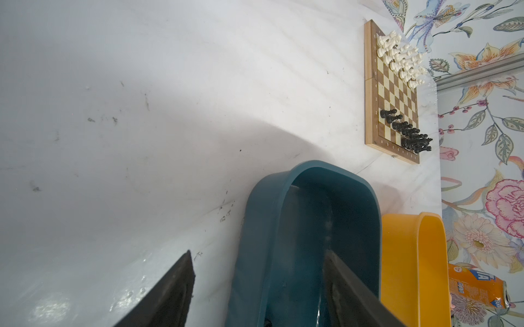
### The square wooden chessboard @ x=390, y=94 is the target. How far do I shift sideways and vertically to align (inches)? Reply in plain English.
Correction is 11.0 inches to the right and 1.1 inches up.

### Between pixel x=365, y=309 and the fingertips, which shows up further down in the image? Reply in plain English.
Pixel x=365, y=309 is further down in the image.

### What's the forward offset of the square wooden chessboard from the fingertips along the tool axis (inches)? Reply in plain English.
Roughly 13.3 inches ahead of the tips.

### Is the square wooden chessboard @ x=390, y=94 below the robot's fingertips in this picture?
No.

